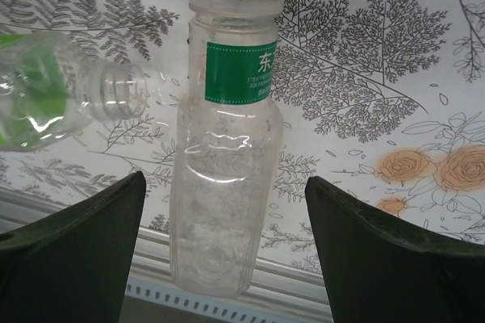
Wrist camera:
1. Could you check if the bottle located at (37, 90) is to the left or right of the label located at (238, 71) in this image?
Left.
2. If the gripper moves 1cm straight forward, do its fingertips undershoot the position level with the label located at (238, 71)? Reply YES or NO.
YES.
